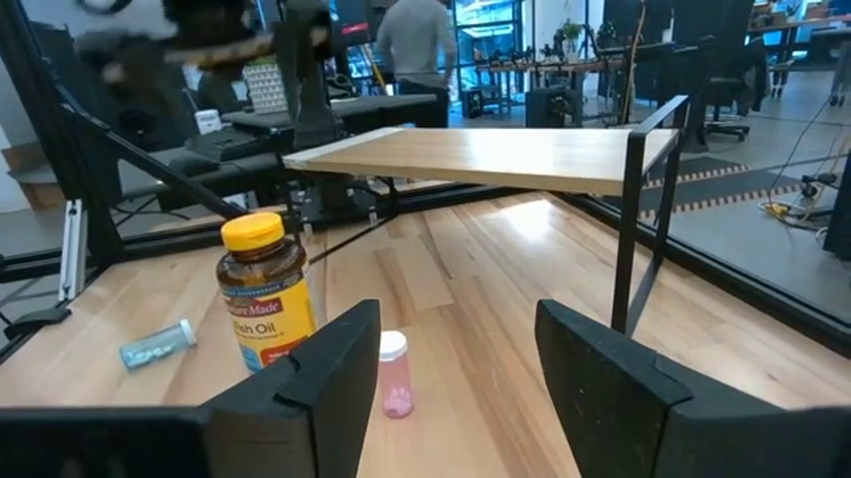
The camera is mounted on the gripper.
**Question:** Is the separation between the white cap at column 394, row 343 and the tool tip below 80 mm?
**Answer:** Nope.

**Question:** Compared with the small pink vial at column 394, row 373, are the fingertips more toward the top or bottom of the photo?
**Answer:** Top.

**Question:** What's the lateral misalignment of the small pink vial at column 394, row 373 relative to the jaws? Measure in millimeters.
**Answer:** Left: 30 mm.

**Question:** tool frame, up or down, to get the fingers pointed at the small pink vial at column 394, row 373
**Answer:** Down.

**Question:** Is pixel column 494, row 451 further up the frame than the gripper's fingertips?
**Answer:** Nope.

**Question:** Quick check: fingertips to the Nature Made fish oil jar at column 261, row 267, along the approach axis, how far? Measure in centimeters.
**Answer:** 19.3 cm.

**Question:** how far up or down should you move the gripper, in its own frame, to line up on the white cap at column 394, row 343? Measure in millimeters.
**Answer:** Down: 114 mm.

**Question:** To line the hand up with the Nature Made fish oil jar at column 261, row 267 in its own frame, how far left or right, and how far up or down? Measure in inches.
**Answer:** Left: 5.1 in and down: 2.9 in.

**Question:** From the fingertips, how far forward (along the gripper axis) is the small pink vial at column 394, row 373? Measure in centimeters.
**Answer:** 15.1 cm.

